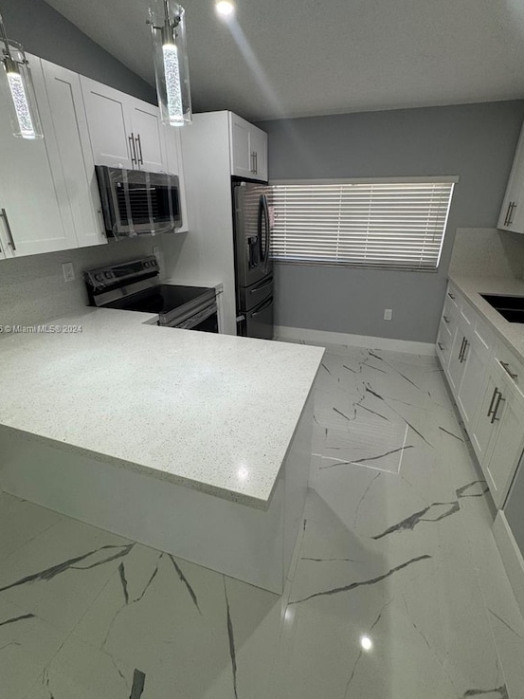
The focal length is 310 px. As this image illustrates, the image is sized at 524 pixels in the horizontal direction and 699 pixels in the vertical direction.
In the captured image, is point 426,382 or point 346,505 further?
point 426,382

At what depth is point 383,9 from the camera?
1.55 m

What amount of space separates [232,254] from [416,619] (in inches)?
100

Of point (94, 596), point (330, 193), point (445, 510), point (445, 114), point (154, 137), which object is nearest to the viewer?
point (94, 596)

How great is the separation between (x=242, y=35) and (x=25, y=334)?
2.25 metres

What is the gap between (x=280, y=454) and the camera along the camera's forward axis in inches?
35.5

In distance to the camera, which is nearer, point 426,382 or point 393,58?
point 393,58

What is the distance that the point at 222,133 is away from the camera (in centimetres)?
236

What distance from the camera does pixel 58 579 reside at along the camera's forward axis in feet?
4.97

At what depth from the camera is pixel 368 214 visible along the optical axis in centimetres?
321

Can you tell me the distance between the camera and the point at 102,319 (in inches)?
78.7

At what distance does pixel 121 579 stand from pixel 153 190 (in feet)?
7.41

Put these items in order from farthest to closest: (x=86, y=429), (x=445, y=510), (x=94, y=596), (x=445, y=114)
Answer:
1. (x=445, y=114)
2. (x=445, y=510)
3. (x=94, y=596)
4. (x=86, y=429)

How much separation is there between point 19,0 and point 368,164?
108 inches

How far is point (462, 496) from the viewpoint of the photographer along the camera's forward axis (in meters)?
1.90

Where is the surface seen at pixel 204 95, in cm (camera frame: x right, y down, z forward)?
(-50, -222, 255)

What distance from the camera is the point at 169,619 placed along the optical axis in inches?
54.1

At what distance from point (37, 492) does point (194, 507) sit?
42.3 inches

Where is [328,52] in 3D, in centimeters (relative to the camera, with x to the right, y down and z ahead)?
(44, -196, 191)

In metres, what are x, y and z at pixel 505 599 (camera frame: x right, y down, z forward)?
(1.06, 1.08, 1.43)

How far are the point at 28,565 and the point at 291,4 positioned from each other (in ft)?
10.4

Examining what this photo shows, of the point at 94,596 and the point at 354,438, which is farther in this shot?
the point at 354,438

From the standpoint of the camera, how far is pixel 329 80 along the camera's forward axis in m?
2.23
